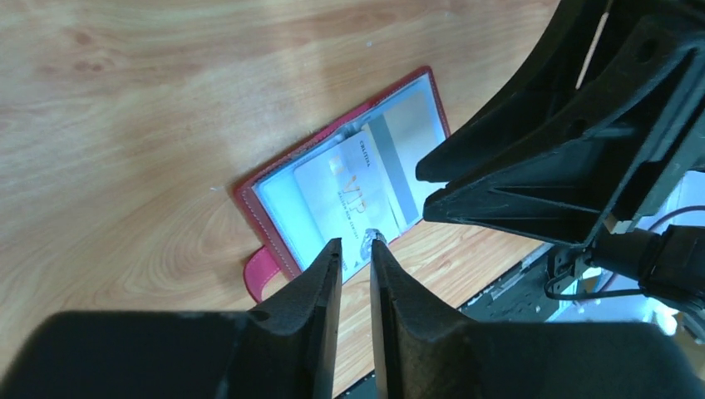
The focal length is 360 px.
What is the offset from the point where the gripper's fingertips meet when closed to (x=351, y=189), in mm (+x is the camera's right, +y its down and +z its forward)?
(-4, -26, 82)

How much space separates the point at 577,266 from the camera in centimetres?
44.6

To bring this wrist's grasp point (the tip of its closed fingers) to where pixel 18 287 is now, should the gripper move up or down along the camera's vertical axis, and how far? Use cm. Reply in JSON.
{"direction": "down", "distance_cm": 2.0}

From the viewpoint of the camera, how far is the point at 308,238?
22.3cm

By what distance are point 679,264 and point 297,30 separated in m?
0.439

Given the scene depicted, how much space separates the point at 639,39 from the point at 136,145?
210 mm

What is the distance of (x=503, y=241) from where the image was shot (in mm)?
364

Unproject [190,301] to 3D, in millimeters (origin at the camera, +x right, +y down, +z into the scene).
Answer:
(-96, 56, 203)

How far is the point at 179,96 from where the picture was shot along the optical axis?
0.567 ft

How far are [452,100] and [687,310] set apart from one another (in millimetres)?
343

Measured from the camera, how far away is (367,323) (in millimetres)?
287

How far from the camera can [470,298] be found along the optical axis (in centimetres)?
36.0

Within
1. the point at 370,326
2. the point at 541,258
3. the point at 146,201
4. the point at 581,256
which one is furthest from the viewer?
the point at 581,256

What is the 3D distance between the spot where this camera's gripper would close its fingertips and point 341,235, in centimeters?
8.7

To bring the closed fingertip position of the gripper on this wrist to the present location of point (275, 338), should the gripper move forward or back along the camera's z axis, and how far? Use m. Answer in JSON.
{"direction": "back", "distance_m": 0.109}

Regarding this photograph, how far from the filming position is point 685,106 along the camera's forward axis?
125mm

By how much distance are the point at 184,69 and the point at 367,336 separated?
0.748ft

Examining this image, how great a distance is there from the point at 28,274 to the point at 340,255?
0.147 metres

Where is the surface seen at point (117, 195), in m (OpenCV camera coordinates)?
(-0.115, -0.004, 0.170)

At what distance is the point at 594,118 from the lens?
0.137 m

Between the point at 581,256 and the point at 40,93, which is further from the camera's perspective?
the point at 581,256

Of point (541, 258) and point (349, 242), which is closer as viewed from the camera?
point (349, 242)

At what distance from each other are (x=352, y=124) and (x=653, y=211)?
160 mm

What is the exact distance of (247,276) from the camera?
0.212 metres

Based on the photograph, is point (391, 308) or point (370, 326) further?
point (370, 326)

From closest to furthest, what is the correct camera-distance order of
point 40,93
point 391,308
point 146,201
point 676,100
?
point 391,308, point 676,100, point 40,93, point 146,201

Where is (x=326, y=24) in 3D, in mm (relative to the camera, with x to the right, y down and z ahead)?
(-19, -102, 203)
